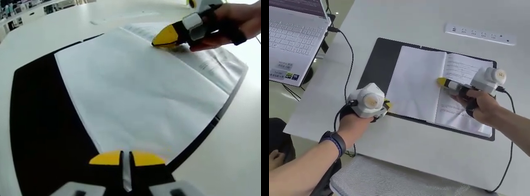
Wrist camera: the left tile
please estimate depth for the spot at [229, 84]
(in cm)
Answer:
18.2 cm
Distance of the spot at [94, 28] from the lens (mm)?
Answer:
355 mm
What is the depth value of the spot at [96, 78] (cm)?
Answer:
19.8 cm
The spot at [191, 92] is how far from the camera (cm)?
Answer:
17.3 cm
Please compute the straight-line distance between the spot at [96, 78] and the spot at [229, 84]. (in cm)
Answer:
22.4 cm
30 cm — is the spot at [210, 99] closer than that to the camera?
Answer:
Yes
